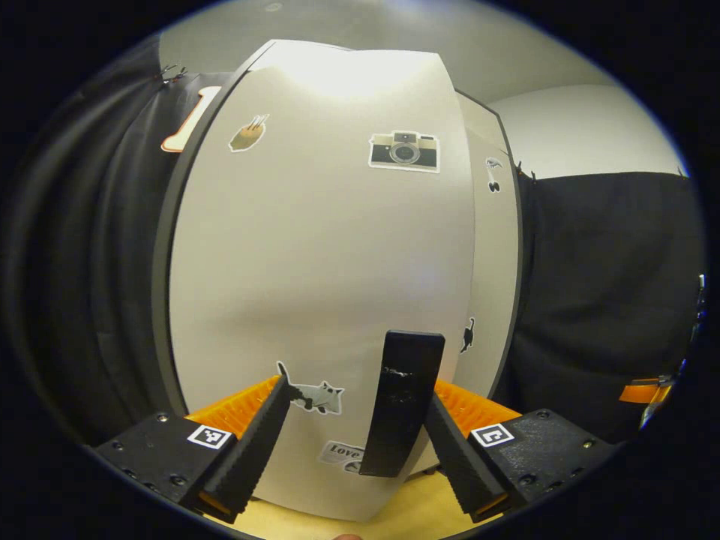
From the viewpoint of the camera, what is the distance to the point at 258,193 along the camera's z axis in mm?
163

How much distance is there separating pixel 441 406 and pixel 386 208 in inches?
5.48

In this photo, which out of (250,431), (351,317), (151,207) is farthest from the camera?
(151,207)

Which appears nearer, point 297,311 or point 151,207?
point 297,311

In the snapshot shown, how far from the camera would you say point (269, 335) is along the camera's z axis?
6.04 inches

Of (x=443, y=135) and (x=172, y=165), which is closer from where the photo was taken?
(x=443, y=135)

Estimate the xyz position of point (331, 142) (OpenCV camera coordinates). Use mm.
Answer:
(-21, -113, 162)

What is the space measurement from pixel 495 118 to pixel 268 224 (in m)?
0.573

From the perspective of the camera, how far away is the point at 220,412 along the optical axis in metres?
0.081

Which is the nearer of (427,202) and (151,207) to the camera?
(427,202)

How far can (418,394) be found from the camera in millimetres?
113

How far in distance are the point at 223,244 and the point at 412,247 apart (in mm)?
138

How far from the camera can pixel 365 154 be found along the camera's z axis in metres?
0.159

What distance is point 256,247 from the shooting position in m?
0.160

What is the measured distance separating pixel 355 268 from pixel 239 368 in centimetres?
12.5

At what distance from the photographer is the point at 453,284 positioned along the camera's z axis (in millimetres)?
146

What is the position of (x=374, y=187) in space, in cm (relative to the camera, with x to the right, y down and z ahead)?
(1.0, -6.5, 15.6)

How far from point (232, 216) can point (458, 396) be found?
20.7 centimetres

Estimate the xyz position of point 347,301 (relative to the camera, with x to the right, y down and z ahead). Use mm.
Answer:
(-8, 23, 151)

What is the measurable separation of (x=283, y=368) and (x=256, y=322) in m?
0.043

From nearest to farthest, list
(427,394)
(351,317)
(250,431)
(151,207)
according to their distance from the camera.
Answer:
(250,431) < (427,394) < (351,317) < (151,207)

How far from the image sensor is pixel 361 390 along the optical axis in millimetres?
144

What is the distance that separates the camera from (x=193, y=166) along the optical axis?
0.169 m
